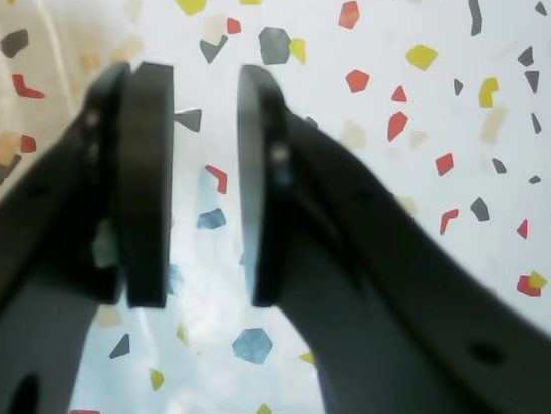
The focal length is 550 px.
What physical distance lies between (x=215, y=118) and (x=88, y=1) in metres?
0.060

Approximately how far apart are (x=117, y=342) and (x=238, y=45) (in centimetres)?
11.5

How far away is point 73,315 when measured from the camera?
0.088m

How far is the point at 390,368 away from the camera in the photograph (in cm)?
6.9

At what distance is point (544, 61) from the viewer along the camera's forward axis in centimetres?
25.0

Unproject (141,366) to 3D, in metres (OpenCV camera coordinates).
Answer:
(-0.049, 0.057, 0.199)

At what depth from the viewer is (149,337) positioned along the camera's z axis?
0.651ft

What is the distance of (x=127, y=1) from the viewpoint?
182 millimetres

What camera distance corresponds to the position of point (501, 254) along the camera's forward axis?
0.825 feet

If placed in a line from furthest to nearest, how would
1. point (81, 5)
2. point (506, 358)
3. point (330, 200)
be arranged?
point (81, 5)
point (330, 200)
point (506, 358)

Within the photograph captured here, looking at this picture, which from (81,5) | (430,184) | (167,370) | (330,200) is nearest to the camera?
(330,200)

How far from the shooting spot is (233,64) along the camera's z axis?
0.653ft

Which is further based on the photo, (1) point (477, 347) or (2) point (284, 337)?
(2) point (284, 337)

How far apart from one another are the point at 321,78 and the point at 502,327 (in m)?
0.159

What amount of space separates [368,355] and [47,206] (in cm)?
4.9

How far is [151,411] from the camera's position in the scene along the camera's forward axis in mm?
202

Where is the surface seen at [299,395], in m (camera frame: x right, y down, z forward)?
(0.008, 0.072, 0.223)

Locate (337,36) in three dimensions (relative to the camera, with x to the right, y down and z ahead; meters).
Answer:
(0.023, -0.066, 0.213)

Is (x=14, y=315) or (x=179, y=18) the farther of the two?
(x=179, y=18)

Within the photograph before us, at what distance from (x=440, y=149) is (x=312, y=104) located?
0.059 m

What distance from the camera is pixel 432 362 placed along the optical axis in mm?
61

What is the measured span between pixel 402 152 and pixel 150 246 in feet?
0.522

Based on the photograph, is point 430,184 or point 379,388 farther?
point 430,184
